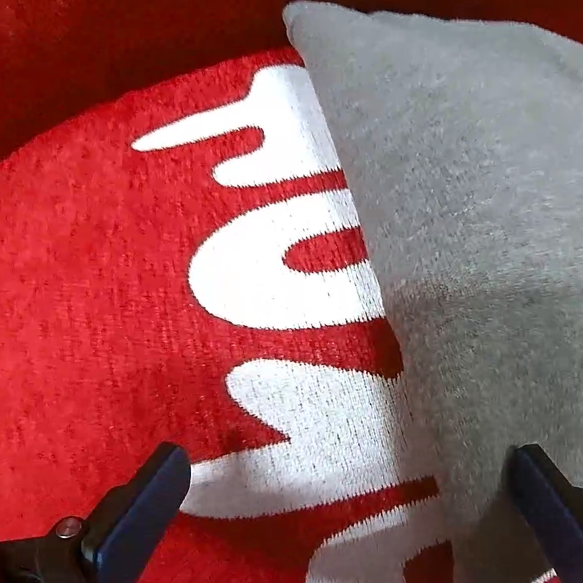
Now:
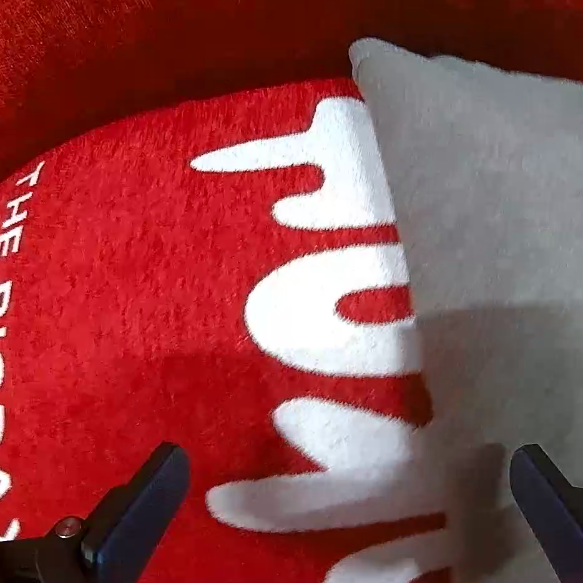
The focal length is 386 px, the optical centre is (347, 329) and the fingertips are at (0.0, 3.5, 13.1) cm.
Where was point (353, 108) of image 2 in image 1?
[291, 72]
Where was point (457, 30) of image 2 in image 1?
out of view
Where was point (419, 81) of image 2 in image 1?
[351, 29]
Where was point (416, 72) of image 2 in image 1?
[347, 22]
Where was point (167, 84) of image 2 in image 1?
[105, 73]
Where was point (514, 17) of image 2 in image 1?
out of view
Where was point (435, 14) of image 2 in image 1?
out of view
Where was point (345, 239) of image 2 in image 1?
[289, 190]
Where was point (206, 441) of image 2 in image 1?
[156, 423]
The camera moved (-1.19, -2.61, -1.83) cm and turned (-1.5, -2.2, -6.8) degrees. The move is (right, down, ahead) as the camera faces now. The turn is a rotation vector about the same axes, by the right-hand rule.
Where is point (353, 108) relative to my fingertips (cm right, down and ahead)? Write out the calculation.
Same point in image 1: (291, 72)
Lens distortion: too large to triangulate
Depth by eye ≈ 20.3 cm
Right of the camera ≈ 0.4 cm
Down from the camera ≈ -13.2 cm
From the fingertips = (right, down, depth) − fingertips = (0.4, -13.2, 20.3) − (0.0, 3.5, 13.1) = (0.4, -16.7, 7.2) cm
Is that point where the fingertips would close? no
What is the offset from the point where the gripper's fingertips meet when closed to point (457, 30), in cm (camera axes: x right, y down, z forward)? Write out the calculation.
Same point in image 1: out of view, so can't triangulate
Depth by eye ≈ 16.7 cm
Right of the camera ≈ 6.4 cm
Down from the camera ≈ -17.3 cm
From the fingertips = (right, down, depth) − fingertips = (6.4, -17.3, 16.7) − (0.0, 3.5, 13.1) = (6.4, -20.8, 3.6) cm
Is that point where the fingertips would close? no
